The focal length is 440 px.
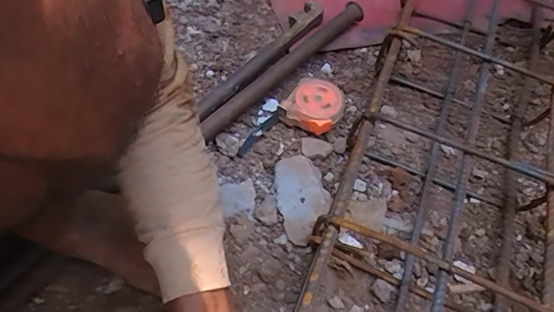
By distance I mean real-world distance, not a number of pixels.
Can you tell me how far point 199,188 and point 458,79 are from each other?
504mm

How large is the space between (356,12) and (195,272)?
0.544 m

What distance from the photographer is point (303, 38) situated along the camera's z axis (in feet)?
2.356

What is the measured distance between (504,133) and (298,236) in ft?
1.157

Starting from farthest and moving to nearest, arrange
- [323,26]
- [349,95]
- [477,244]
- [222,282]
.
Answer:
[323,26] > [349,95] > [477,244] > [222,282]

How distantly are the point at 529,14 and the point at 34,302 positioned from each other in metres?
0.843

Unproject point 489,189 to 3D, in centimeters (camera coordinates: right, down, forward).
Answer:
(29.0, 4.6, 60.3)

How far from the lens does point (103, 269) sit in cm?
53.1

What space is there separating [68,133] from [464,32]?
755mm

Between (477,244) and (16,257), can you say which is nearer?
(16,257)

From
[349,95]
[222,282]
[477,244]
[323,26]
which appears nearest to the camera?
[222,282]

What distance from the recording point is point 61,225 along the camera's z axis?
478 mm

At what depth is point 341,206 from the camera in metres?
0.454

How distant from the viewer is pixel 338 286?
0.527 meters

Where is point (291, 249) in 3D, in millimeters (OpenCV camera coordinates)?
(18, 113, 542)

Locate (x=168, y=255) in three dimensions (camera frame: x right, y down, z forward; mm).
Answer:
(-85, 77, 349)

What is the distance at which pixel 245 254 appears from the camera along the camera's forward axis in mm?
544

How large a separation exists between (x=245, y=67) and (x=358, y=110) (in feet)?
0.598

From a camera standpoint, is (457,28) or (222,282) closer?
(222,282)

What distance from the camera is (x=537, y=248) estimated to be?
576mm

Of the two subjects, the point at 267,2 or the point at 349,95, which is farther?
the point at 267,2

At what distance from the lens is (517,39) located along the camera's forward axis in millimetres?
776

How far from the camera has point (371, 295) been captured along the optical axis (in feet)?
1.707
